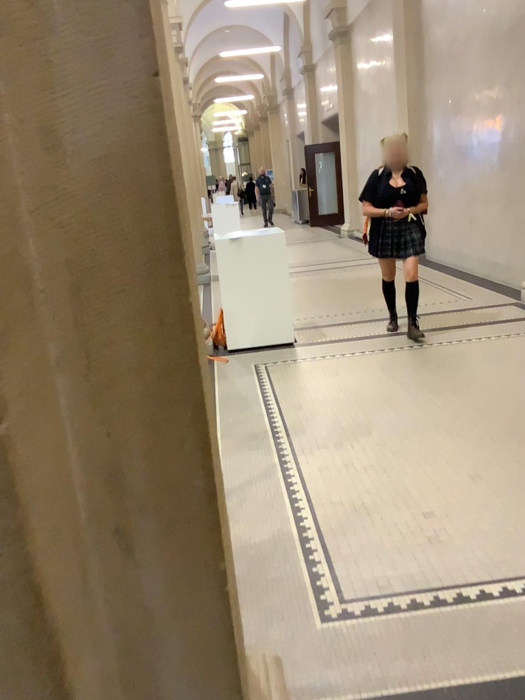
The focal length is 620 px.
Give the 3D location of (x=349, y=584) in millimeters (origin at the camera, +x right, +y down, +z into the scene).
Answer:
(314, 847, 2256)

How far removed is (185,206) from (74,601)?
1.67 ft

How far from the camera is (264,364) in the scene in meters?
4.94

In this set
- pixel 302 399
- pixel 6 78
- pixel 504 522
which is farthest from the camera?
pixel 302 399

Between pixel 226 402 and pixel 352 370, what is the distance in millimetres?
1022

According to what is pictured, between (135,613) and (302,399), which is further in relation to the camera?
(302,399)

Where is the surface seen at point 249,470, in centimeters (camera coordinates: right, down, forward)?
(-7, 62, 321)

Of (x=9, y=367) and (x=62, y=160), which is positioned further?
(x=62, y=160)

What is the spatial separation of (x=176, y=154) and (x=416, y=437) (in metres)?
2.86

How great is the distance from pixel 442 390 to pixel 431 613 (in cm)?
212

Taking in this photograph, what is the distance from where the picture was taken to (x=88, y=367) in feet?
2.68

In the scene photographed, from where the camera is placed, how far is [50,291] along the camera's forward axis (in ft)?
2.56

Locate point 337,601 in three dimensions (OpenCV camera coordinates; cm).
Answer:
(26, 88, 217)

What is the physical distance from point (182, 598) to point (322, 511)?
1.90 m

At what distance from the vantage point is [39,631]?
67cm

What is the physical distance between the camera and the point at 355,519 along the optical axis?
2656mm

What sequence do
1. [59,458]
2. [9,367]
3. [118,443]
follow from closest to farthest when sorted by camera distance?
1. [9,367]
2. [59,458]
3. [118,443]

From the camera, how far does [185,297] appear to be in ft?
2.61

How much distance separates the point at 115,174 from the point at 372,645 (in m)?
1.75

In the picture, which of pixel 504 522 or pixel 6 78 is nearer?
pixel 6 78

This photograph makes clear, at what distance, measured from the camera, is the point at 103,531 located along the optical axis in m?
0.88

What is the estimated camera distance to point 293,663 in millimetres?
1913

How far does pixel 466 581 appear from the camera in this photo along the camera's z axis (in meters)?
2.21
